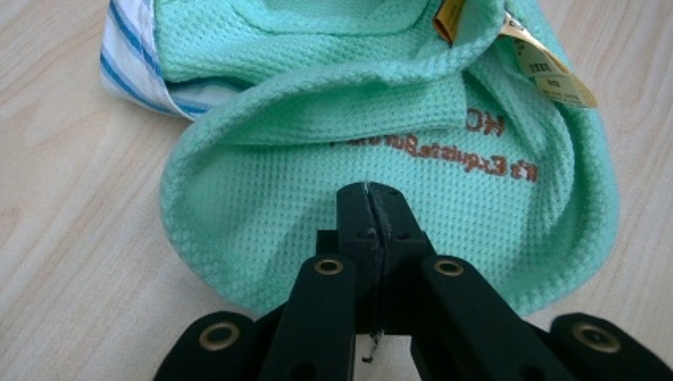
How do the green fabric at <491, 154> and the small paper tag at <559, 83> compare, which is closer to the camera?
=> the small paper tag
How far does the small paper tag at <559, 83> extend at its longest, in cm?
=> 3 cm
